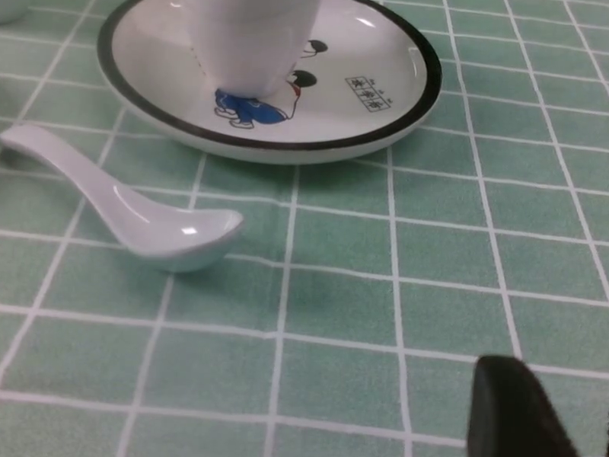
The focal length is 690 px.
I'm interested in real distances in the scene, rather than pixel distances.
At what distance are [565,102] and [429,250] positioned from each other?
180 millimetres

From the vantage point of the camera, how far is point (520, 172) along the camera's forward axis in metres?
0.379

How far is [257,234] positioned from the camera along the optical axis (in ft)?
1.050

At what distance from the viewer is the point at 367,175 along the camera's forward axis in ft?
1.188

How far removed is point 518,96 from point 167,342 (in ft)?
0.928

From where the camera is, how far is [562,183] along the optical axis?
37.6cm

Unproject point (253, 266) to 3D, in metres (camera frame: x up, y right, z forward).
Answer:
(-0.017, -0.023, 0.305)

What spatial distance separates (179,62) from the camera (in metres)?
0.407

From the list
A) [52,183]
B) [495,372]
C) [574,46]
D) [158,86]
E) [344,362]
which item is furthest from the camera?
[574,46]

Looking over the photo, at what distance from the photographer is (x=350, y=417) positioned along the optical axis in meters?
0.256

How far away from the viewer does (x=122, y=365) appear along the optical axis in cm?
26.2

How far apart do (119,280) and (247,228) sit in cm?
6.4

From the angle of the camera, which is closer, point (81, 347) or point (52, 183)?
point (81, 347)

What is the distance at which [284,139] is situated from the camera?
365mm

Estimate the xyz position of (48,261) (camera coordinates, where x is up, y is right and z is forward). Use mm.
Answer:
(-14, -108, 295)

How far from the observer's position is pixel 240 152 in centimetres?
33.3

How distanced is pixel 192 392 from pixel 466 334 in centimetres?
11.6

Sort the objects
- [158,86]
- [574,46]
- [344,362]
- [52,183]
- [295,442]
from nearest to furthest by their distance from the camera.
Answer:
[295,442] → [344,362] → [52,183] → [158,86] → [574,46]

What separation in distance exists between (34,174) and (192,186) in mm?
74

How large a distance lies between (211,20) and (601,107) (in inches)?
10.08

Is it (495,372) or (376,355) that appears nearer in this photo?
(495,372)

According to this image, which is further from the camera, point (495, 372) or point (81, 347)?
point (81, 347)

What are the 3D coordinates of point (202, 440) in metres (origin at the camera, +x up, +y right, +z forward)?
(-0.074, -0.035, 0.243)
